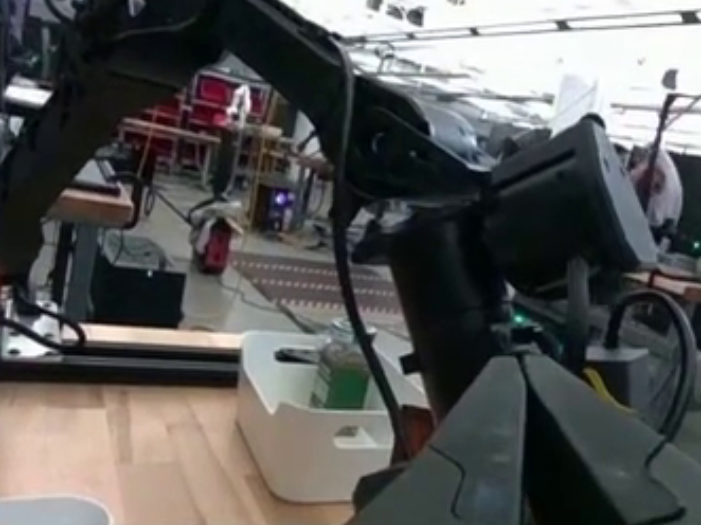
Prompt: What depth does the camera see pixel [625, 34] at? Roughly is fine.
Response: Approximately 5.2 metres.

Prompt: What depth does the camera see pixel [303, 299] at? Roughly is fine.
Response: Approximately 4.6 metres.

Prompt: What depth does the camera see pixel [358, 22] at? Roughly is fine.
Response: Approximately 5.8 metres.

